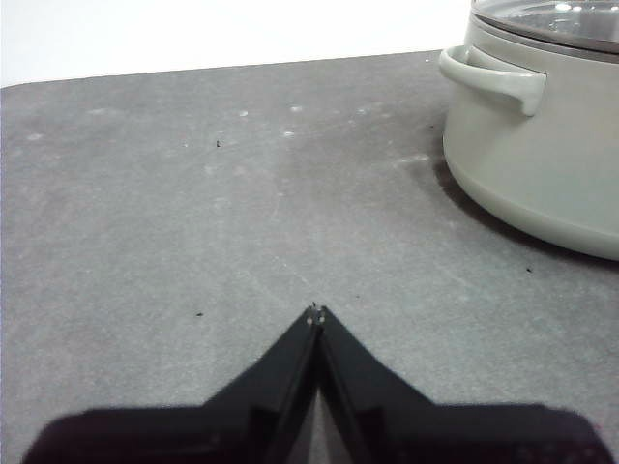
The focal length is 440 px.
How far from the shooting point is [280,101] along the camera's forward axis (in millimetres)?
562

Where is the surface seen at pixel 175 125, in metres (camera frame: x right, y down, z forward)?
(-0.164, -0.125, 0.513)

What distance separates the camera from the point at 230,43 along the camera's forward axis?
2.229 feet

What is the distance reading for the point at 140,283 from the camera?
0.300 metres

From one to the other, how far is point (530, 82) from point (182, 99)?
45.7 cm

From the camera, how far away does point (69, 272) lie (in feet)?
1.021

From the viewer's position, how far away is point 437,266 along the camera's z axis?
303mm

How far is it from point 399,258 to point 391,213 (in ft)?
0.186

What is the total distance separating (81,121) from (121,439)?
1.863 ft

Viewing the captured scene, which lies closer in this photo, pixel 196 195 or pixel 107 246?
pixel 107 246

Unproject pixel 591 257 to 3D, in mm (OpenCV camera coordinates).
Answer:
(189, 17, 303)

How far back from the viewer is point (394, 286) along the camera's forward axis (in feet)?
0.948

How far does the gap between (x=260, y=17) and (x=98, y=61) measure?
9.93 inches

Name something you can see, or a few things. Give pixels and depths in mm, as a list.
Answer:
- pot [542, 136]: 258 mm

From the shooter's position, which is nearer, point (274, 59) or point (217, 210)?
point (217, 210)

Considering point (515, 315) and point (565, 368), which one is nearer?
point (565, 368)

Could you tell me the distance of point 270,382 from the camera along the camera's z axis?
3.40 inches

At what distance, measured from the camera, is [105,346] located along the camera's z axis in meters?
0.259
